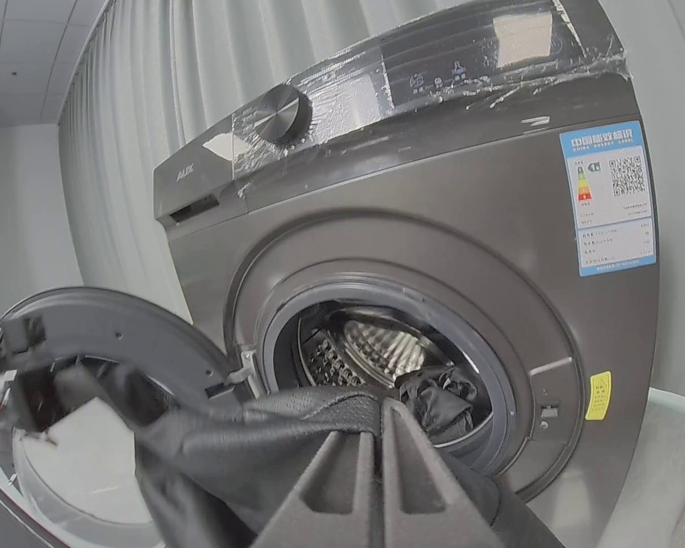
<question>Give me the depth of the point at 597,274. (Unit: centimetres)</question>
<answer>17.8</answer>
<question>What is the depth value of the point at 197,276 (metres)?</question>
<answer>0.418</answer>
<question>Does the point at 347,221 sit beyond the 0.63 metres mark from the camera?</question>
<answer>no</answer>
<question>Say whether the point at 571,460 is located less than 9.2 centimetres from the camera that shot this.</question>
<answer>no</answer>
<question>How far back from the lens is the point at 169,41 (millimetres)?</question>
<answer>1080</answer>
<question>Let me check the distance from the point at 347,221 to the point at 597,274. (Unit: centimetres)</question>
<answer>22.3</answer>
